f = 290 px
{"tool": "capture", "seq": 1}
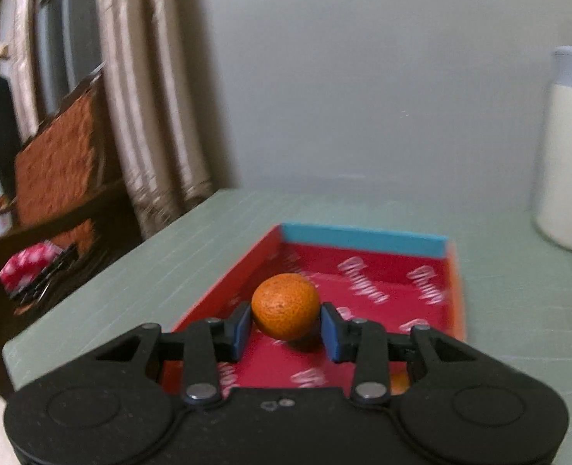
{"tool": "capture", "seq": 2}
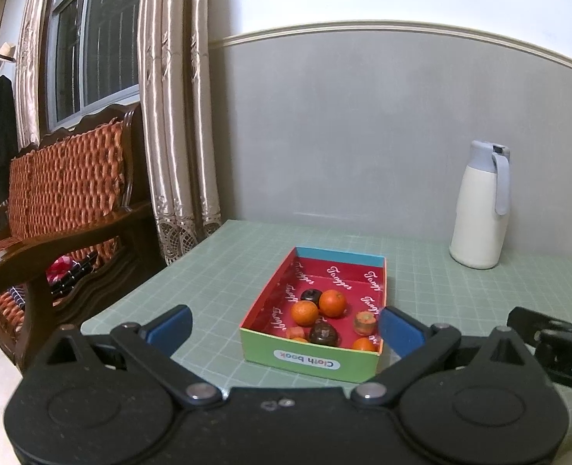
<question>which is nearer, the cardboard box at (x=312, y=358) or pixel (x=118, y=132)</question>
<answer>the cardboard box at (x=312, y=358)</answer>
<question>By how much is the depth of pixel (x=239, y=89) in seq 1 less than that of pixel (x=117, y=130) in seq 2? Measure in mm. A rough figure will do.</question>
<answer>227 mm</answer>
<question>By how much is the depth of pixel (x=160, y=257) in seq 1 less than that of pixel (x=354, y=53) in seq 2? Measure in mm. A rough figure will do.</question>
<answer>215 mm</answer>
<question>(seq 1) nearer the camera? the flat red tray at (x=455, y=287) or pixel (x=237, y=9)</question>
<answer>the flat red tray at (x=455, y=287)</answer>
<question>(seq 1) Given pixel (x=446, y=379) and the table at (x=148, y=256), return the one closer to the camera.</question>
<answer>pixel (x=446, y=379)</answer>
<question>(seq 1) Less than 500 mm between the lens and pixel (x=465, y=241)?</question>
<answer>yes</answer>
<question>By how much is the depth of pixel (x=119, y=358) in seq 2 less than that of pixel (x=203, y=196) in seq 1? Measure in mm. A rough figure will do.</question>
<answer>517 mm</answer>
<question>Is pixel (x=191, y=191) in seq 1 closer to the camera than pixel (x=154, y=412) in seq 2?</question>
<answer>no</answer>
